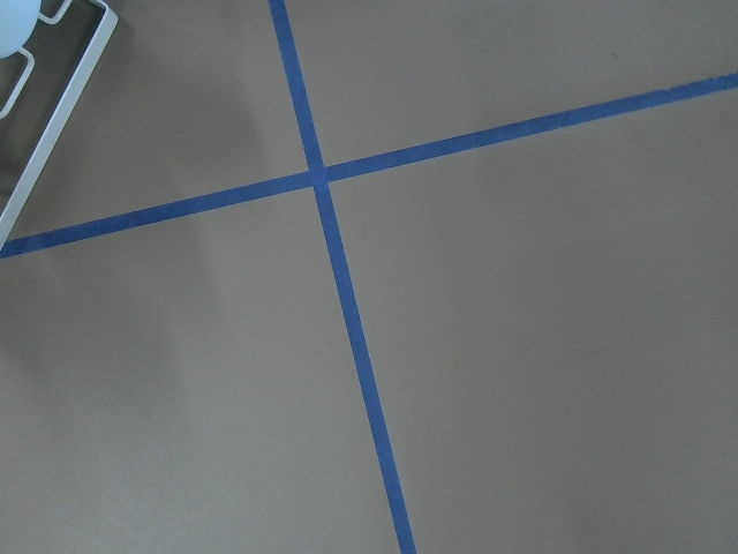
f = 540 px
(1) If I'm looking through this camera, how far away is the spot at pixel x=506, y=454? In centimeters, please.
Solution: approximately 35.5 cm
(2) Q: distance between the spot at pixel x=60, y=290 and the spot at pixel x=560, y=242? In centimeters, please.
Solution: approximately 32.3 cm
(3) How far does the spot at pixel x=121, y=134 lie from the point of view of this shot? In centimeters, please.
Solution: approximately 33.9 cm
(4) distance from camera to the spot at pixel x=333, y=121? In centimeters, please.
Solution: approximately 34.3 cm
